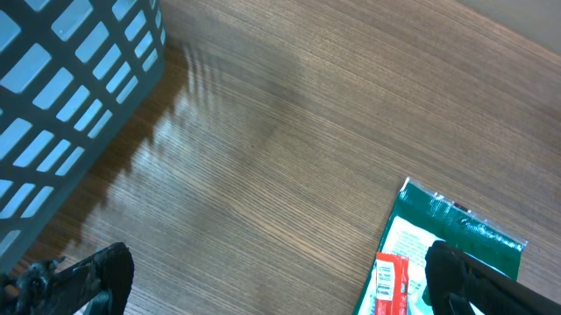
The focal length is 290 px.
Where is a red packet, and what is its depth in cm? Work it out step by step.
Pixel: (392, 263)
Edges: (376, 283), (408, 283)
Span in pixels = 408 - 376 = 32 px
Physical span ~ 3.1 cm
Depth = focal length * physical span / span in pixels = 290 * 3.1 / 32 = 28.1 cm
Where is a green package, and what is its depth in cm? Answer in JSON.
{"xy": [429, 219], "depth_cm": 29.3}
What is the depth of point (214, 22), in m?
0.334
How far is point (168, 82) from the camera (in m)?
0.308
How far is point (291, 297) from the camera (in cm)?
26.3
